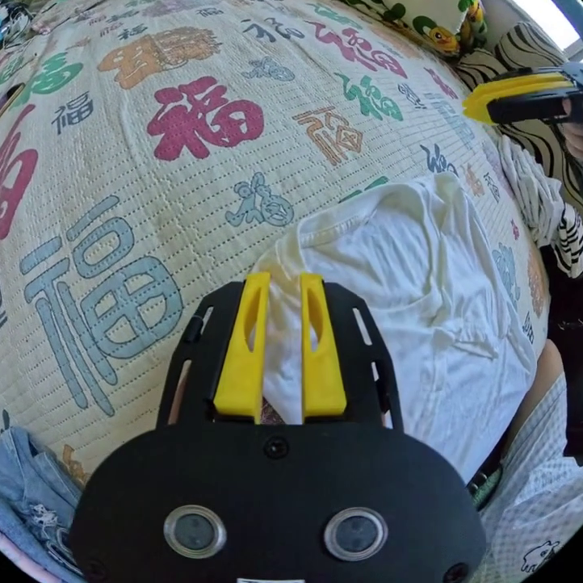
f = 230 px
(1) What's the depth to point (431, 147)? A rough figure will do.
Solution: That's 33 cm.
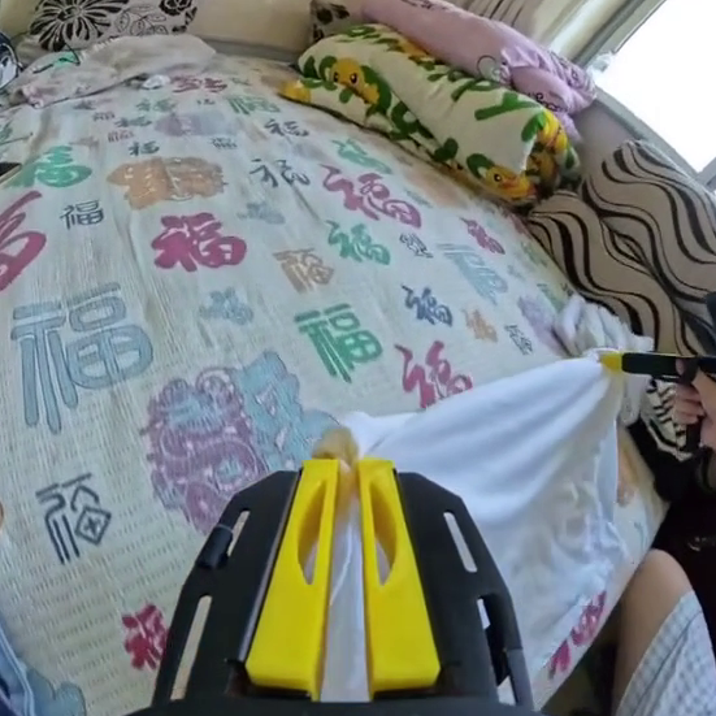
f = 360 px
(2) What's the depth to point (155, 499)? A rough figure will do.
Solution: That's 31 cm.
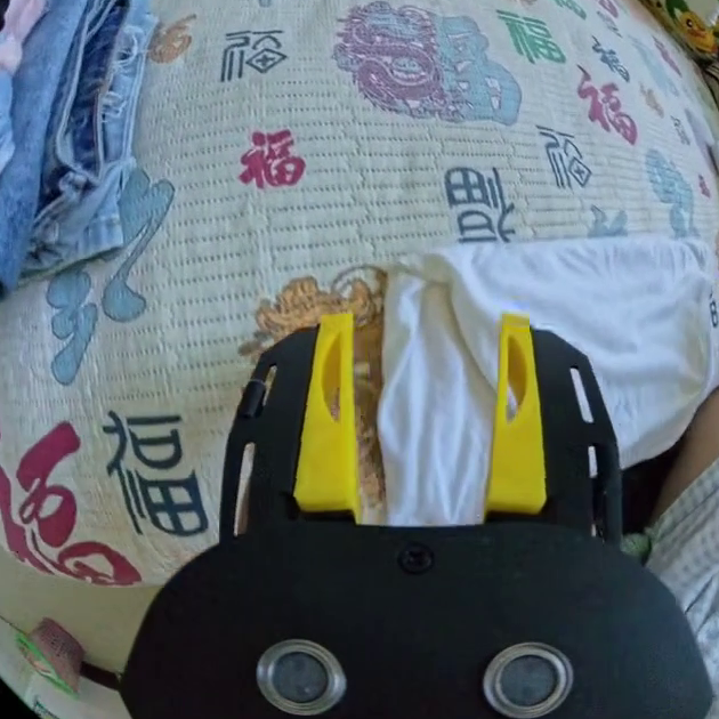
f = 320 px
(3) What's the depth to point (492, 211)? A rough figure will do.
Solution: That's 28 cm.
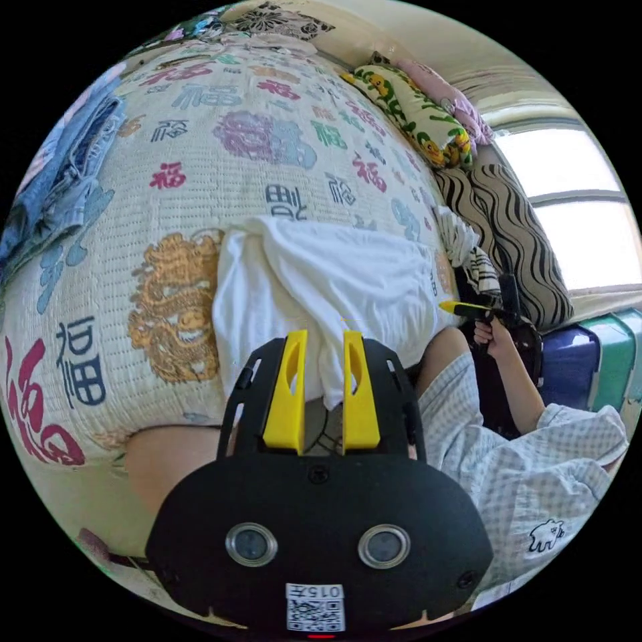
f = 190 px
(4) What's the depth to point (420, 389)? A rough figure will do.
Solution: That's 59 cm.
